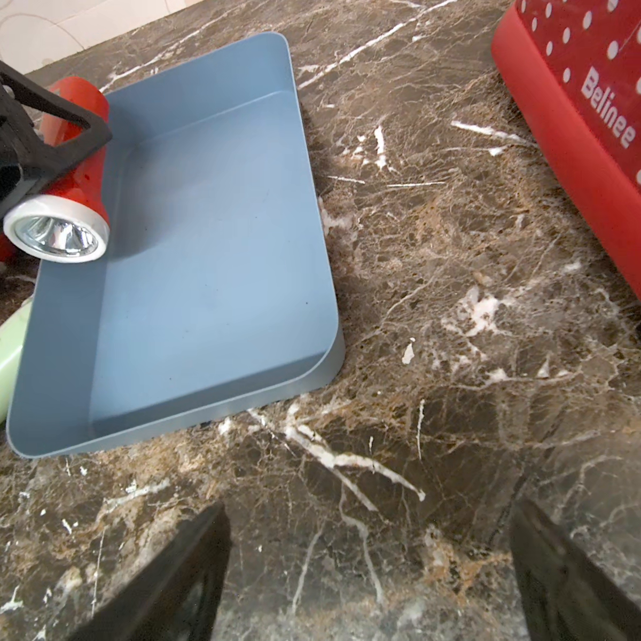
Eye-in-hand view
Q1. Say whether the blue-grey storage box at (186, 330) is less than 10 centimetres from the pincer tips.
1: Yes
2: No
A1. 2

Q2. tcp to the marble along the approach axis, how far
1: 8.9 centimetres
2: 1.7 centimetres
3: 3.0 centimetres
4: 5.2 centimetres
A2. 1

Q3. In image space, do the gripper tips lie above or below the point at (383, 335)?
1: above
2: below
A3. 2

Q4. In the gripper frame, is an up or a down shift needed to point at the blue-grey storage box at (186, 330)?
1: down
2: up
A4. 1

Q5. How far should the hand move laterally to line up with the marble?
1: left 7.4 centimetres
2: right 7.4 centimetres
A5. 2

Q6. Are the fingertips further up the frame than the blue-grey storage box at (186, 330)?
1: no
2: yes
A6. 1

